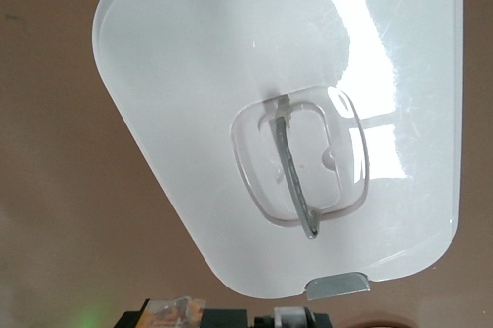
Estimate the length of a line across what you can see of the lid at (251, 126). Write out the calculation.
True size ≈ 24.4 cm
Edges: (128, 126), (460, 126)
Size in pixels = 460 − 128 = 332 px
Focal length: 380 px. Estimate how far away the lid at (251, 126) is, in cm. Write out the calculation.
Distance = focal length × true size ÷ size in pixels = 380 × 24.4 ÷ 332 = 27.9 cm
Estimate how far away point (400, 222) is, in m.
0.337
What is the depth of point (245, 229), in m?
0.350
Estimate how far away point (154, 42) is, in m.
0.244
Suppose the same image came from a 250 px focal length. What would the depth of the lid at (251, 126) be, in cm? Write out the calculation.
Distance = focal length × true size ÷ size in pixels = 250 × 24.4 ÷ 332 = 18.4 cm
